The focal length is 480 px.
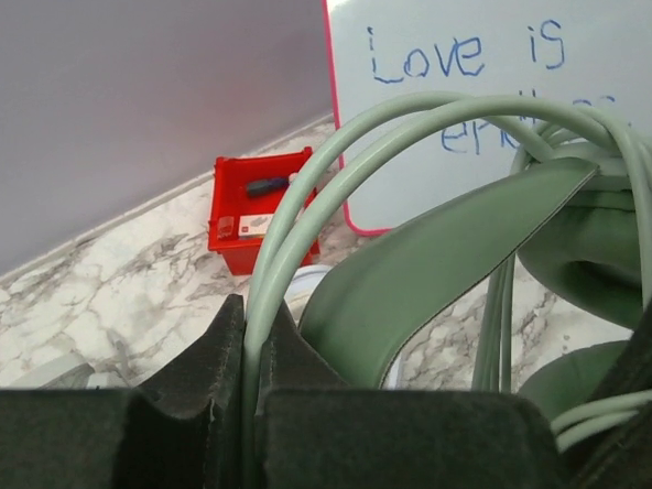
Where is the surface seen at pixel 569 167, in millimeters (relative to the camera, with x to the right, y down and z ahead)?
(81, -26, 167)

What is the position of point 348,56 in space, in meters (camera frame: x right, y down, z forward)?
(0.023, -0.208, 0.531)

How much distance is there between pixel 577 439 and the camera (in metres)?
0.122

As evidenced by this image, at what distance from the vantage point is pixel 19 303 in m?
0.592

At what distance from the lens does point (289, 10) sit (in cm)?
58.4

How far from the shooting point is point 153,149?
622 millimetres

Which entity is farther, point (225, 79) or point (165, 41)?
point (225, 79)

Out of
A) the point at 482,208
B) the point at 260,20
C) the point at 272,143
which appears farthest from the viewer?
the point at 272,143

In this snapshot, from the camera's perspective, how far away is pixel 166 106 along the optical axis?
0.586 metres

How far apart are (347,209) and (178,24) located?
0.285 meters

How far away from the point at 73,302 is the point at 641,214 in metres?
0.610

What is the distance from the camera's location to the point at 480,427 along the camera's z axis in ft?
0.109

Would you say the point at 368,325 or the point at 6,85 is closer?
the point at 368,325

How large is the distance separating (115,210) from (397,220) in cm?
39.5

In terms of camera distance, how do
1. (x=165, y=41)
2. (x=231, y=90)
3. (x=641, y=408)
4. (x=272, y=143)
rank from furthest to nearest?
(x=272, y=143) → (x=231, y=90) → (x=165, y=41) → (x=641, y=408)

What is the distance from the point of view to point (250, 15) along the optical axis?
56.1 cm

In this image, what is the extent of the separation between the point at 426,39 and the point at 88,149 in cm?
42.0

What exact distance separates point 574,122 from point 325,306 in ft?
0.325

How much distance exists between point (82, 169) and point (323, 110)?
36.0 cm

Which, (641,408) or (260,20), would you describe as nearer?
(641,408)

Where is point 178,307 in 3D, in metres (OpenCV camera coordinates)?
(-0.181, 0.078, 0.570)

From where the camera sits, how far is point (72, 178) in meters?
0.586

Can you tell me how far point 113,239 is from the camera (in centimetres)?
63.7
